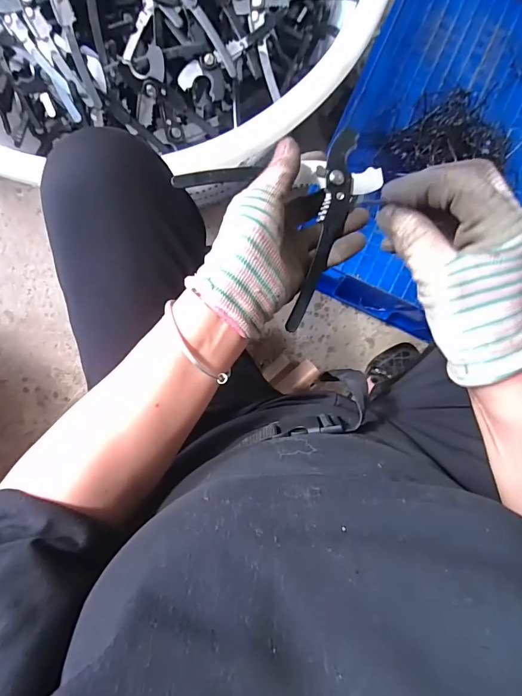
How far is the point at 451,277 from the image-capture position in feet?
0.723

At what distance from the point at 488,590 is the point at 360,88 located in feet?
2.167

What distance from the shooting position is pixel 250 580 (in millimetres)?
153

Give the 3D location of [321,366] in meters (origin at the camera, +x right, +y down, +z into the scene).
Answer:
(0.116, 0.035, 0.745)

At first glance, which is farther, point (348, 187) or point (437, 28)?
point (437, 28)

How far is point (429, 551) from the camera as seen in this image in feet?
0.528

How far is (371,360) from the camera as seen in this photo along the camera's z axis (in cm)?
73.5

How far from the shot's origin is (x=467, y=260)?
217 millimetres

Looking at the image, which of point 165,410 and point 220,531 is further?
point 165,410

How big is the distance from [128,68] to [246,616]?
57.4 centimetres

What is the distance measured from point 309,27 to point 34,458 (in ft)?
2.071

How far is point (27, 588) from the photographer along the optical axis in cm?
18.0

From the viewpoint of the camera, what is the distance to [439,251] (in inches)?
8.92

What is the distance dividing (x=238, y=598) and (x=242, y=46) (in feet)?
1.859

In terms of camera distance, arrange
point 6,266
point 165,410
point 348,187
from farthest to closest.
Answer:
point 6,266
point 348,187
point 165,410

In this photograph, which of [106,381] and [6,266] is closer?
[106,381]

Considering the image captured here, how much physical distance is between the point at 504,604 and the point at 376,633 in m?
0.048

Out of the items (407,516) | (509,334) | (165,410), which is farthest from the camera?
(165,410)

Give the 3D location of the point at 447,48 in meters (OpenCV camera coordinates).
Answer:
(0.283, -0.456, 0.590)

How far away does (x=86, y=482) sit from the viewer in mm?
235

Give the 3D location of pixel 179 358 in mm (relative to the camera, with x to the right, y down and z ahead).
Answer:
(-53, 7, 251)

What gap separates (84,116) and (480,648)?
59.8cm

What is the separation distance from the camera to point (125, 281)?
0.320 meters
